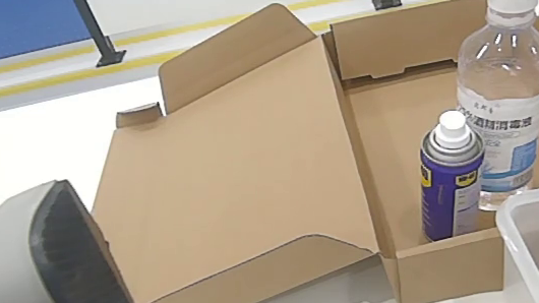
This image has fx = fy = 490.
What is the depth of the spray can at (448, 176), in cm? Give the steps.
Actual size ≈ 4.1 cm
Endpoints: (420, 176), (479, 176)
Size in the image = 479 - 420 = 59 px
Distance = focal length * actual size / size in the image = 490 * 4.1 / 59 = 34.1 cm
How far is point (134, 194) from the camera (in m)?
0.484
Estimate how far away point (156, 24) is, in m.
2.499
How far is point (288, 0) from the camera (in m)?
2.494
